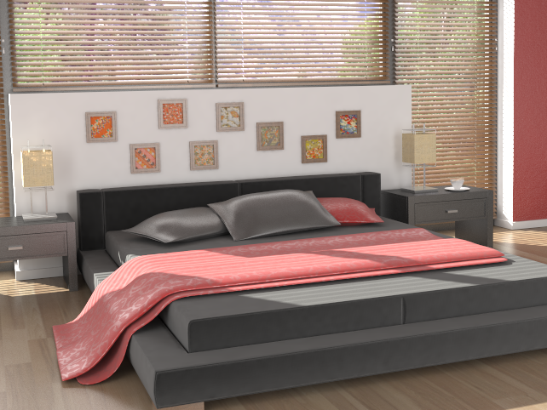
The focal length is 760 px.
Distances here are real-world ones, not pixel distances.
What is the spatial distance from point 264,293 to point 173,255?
807mm

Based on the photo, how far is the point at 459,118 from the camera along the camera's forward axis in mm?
6227

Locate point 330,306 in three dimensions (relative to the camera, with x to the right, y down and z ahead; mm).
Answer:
(227, 408, 3084)

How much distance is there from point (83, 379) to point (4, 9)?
287 centimetres

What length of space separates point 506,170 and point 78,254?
3563 millimetres

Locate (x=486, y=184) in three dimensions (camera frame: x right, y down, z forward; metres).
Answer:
(1.78, -0.18, 6.41)

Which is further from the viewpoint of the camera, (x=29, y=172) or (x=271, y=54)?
(x=271, y=54)

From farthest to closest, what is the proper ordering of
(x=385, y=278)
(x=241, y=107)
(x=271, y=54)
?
(x=271, y=54) → (x=241, y=107) → (x=385, y=278)

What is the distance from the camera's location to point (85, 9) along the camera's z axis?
509cm

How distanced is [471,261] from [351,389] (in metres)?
1.04

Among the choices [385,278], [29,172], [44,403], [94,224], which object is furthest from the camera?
[94,224]

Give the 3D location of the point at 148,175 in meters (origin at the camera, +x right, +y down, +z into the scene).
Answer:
(-0.84, -0.20, 5.07)

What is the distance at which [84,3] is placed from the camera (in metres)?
5.09

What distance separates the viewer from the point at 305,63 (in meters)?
5.73

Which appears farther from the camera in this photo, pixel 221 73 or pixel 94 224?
pixel 221 73

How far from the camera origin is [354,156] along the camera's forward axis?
5.60 meters

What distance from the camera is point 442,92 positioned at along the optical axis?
620 centimetres

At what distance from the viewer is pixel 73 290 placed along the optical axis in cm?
454

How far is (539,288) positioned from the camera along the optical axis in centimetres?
344

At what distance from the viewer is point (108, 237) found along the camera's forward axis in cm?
468

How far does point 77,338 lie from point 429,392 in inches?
63.6

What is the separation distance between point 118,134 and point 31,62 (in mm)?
774

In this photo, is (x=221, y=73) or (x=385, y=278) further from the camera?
(x=221, y=73)
